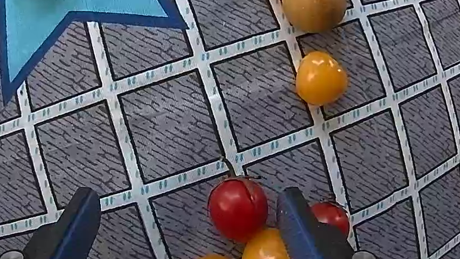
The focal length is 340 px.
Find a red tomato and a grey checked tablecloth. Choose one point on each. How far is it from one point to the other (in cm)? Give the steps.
Red tomato: pixel (237, 209), depth ~ 11.5 cm
Grey checked tablecloth: pixel (162, 109), depth ~ 13.4 cm
Difference in the image plane ~ 4.5 cm
Depth difference = 13.4 - 11.5 = 1.9 cm
Straight-line distance = sqrt(difference in the image plane**2 + depth difference**2) = sqrt(4.5**2 + 1.9**2) = 4.9 cm
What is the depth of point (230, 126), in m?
0.133
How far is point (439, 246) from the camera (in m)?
0.125
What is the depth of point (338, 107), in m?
0.134
